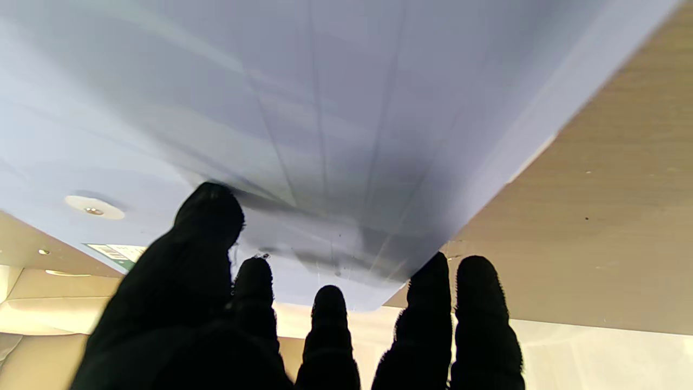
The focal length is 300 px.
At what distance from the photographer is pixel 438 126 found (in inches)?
2.81

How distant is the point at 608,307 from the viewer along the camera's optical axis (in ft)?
0.901

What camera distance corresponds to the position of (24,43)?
0.237 feet

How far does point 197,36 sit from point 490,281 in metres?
0.117

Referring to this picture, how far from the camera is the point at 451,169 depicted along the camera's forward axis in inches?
3.25

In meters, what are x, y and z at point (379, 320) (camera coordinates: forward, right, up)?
(0.407, 0.060, -0.165)

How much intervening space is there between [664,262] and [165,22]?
0.256 m

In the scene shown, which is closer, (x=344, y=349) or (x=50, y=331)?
(x=344, y=349)

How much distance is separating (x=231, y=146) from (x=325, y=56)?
46 mm

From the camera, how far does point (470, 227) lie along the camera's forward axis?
15.4 centimetres

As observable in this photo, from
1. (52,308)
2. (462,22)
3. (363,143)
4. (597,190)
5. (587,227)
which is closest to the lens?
(462,22)

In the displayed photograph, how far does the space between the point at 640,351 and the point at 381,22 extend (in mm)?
508

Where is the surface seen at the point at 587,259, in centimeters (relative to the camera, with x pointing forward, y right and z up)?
(17.4, 15.0, -3.5)

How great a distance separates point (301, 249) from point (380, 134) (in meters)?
0.097

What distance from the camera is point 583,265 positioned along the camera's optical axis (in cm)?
18.3

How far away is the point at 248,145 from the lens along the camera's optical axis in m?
0.092

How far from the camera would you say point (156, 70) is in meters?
0.074

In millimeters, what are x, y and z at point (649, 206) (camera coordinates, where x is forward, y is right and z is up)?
(116, 126, -2)

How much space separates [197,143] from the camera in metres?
0.096

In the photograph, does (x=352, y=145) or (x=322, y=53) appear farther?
(x=352, y=145)

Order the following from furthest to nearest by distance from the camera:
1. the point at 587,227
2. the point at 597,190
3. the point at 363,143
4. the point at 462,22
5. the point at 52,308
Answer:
the point at 52,308, the point at 587,227, the point at 597,190, the point at 363,143, the point at 462,22

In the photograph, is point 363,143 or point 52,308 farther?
point 52,308

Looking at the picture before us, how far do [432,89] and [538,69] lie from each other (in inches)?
0.78
